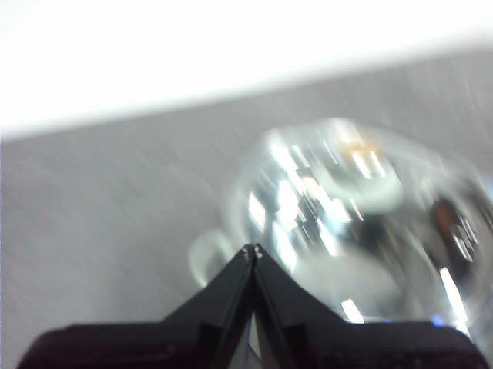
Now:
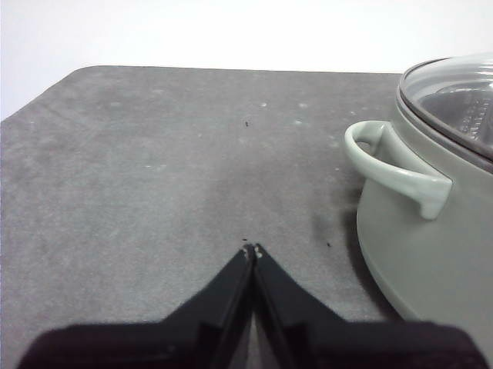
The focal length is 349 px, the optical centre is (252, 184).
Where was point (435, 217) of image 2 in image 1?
hidden
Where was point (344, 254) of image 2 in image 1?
hidden
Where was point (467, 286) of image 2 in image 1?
hidden
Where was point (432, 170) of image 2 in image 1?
hidden
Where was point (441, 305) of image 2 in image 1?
hidden
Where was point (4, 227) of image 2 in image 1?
out of view
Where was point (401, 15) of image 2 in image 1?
[235, 26]
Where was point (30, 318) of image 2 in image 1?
out of view
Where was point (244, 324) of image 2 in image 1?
on the gripper
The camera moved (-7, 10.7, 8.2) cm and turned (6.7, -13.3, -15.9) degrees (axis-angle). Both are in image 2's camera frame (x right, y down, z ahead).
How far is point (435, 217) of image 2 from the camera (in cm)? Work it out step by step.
In image 1: hidden, so can't triangulate
Estimated depth ≈ 18.3 cm
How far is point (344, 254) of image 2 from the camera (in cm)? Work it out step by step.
In image 1: hidden, so can't triangulate
Estimated depth ≈ 29.3 cm
